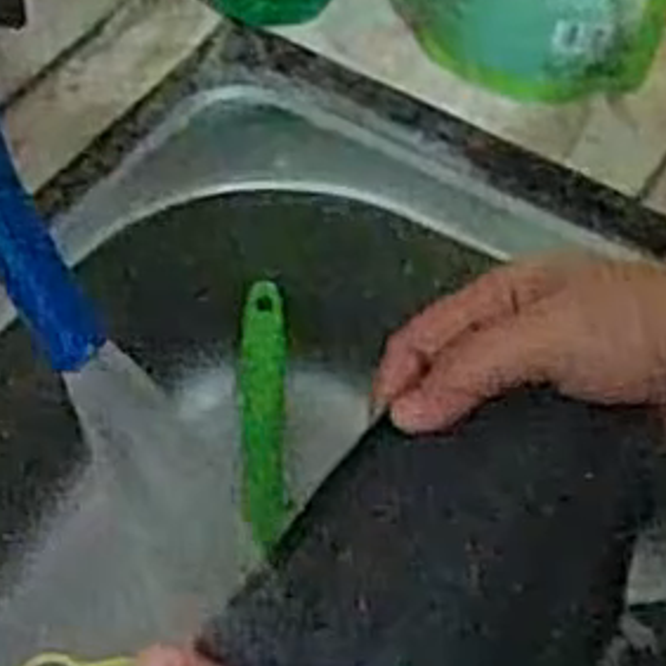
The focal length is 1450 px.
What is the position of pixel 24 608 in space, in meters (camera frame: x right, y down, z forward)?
(-0.135, 0.120, 0.627)

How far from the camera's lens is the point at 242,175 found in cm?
62.4

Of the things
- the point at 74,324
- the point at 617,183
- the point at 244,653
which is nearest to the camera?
the point at 74,324

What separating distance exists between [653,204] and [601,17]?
7.8cm

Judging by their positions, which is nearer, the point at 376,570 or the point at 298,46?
the point at 376,570

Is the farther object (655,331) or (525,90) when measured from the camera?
(525,90)

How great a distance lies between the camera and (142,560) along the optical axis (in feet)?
2.13

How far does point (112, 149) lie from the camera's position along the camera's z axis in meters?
0.61

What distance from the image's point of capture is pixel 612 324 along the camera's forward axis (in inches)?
17.12

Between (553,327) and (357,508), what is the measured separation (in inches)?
3.17

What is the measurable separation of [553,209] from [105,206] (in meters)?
0.18

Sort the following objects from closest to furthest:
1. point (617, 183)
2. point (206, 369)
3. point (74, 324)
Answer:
point (74, 324)
point (617, 183)
point (206, 369)

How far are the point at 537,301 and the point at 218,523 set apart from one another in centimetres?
26.0

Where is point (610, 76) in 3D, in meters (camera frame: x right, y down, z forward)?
(0.116, -0.107, 0.622)

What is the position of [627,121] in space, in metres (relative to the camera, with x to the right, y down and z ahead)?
(0.124, -0.090, 0.631)

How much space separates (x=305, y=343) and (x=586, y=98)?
165 millimetres

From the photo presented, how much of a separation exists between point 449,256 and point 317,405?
9.3cm

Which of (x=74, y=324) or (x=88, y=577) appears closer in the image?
(x=74, y=324)

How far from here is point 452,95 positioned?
62.7cm

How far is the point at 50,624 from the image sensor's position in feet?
2.06

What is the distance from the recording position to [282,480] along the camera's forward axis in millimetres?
667

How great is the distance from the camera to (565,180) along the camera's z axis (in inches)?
23.82

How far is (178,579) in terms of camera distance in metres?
0.65
